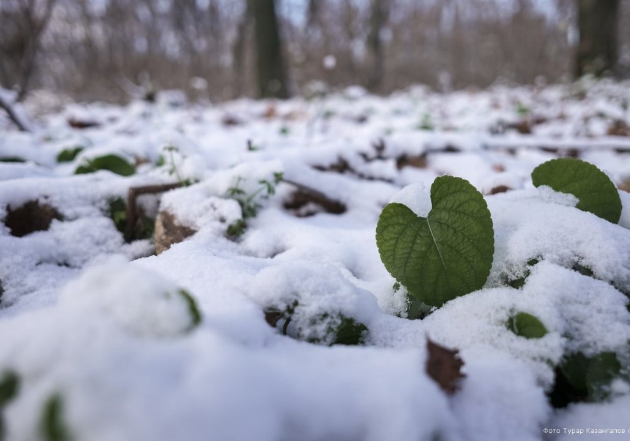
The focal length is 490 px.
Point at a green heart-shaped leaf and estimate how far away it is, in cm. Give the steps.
Pixel: (439, 242)
Opposite edges: (402, 284), (481, 193)
Size in pixels = sqrt((481 - 402)^2 + (284 - 193)^2) = 121 px
Physical size ≈ 6.1 cm
Distance from the camera = focal length * physical size / size in pixels = 490 * 6.1 / 121 = 24.7 cm
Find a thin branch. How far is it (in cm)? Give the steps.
Pixel: (133, 203)
Opposite edges: (125, 238), (175, 182)
Size in pixels = sqrt((175 - 125)^2 + (238 - 182)^2) = 75 px
Physical size ≈ 5.5 cm
Distance from the camera = focal length * physical size / size in pixels = 490 * 5.5 / 75 = 35.9 cm
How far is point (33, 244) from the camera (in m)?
0.314
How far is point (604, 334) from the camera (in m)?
0.212
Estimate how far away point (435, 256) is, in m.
0.248
